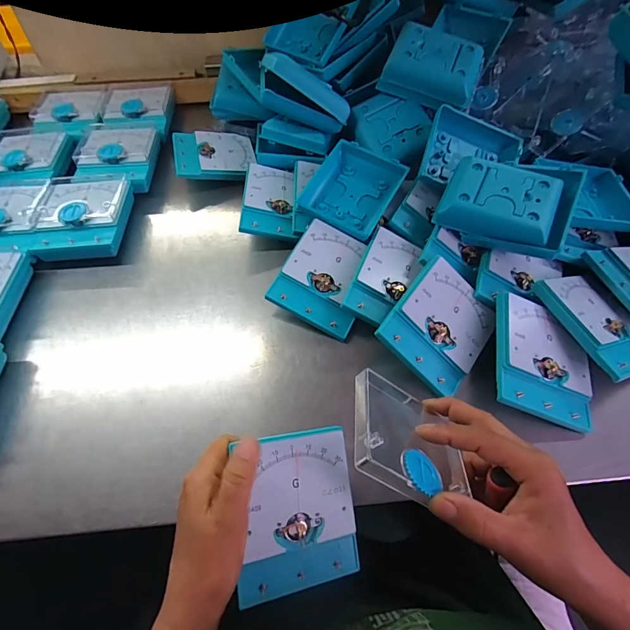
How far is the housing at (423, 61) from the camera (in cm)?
45.3
